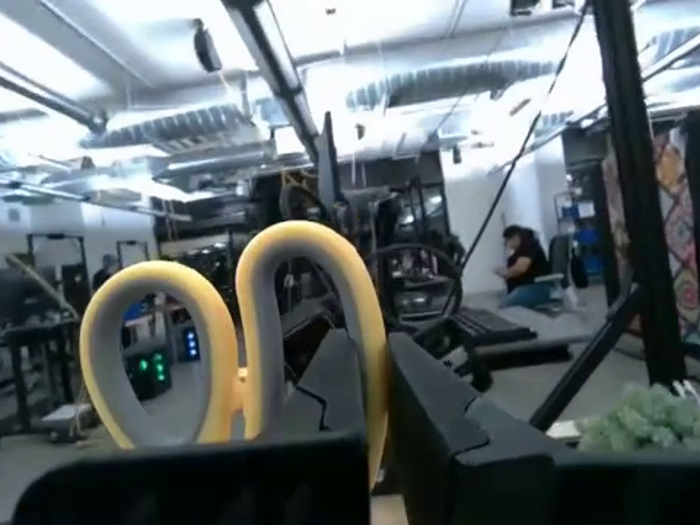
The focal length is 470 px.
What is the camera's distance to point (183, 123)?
14.656 feet

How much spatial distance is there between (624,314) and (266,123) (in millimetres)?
4525

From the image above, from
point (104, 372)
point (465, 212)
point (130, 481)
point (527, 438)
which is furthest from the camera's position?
point (465, 212)

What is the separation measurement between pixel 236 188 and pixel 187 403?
2506 millimetres

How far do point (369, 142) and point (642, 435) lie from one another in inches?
189.58

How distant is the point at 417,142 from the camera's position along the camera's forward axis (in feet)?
16.616

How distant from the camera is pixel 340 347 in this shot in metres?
0.096

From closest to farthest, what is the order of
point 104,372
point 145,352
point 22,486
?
1. point 104,372
2. point 22,486
3. point 145,352

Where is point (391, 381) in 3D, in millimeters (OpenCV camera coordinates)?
(8, 23, 90)

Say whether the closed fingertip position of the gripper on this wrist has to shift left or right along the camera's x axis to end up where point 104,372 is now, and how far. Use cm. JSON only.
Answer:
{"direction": "left", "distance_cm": 6.8}

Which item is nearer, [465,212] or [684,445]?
[684,445]

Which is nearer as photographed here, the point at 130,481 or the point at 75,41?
the point at 130,481

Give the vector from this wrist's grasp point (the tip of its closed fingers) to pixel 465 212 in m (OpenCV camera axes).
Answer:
(1.212, -0.551, 4.929)

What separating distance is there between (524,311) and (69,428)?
3535 millimetres

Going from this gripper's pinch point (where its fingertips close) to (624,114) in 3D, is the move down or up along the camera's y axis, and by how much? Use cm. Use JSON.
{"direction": "up", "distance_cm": 21.4}

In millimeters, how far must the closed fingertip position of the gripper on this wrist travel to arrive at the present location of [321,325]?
218

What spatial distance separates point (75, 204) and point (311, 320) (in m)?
5.510

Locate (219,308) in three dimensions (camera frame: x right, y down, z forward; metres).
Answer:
(-0.032, 0.011, 0.114)

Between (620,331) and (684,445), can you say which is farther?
(620,331)

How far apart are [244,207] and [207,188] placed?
1.541 ft

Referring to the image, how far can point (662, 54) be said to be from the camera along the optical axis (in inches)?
159.38

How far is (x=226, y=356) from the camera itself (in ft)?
0.368

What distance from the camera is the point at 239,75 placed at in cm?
419.2

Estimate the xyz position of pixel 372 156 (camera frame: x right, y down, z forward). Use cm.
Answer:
(23.4, -112.2, 504.0)

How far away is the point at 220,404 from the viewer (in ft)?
0.361

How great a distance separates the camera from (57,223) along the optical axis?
4.872 meters

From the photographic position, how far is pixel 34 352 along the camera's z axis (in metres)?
3.857
